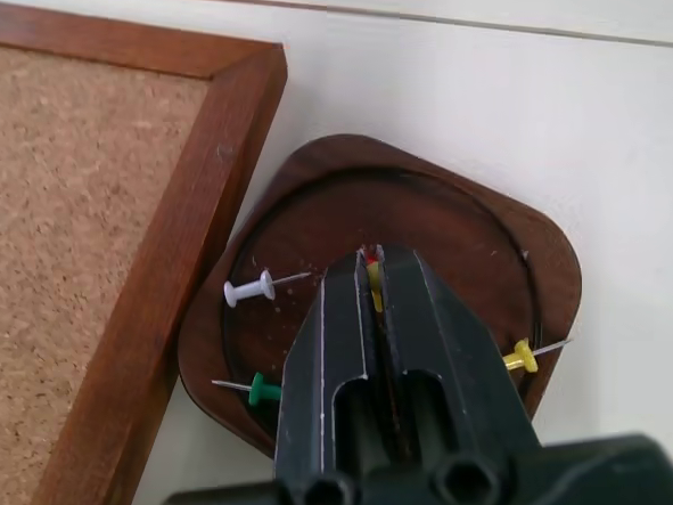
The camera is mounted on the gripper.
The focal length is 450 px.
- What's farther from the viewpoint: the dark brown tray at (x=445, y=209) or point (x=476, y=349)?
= dark brown tray at (x=445, y=209)
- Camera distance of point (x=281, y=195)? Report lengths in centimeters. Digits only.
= 13.2
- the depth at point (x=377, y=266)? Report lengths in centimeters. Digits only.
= 9.3
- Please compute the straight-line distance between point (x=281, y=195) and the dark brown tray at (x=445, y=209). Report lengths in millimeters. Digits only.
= 48
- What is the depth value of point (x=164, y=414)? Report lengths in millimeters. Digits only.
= 125
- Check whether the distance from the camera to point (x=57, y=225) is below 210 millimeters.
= yes
